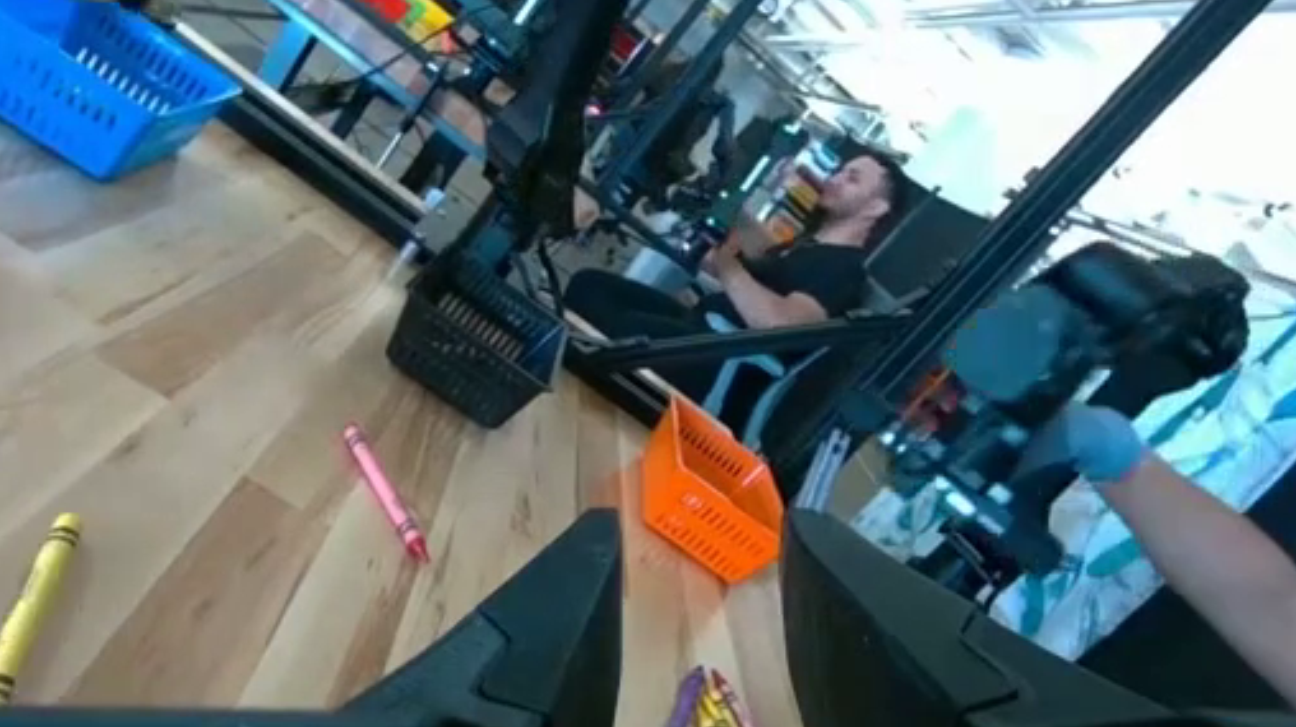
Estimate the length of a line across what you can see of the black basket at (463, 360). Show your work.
Physical size ≈ 10.2 cm
Edges: (410, 296), (544, 389)
Size in the image = √((544 − 410)² + (389 − 296)²) = 163 px
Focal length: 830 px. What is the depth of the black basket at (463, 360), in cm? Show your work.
Depth = focal length × physical size / size in the image = 830 × 10.2 / 163 = 51.9 cm
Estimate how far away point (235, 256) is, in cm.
51.4
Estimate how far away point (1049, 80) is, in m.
3.791
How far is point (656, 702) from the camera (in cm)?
44.2
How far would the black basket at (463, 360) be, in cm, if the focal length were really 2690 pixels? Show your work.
Depth = focal length × physical size / size in the image = 2690 × 10.2 / 163 = 168.3 cm
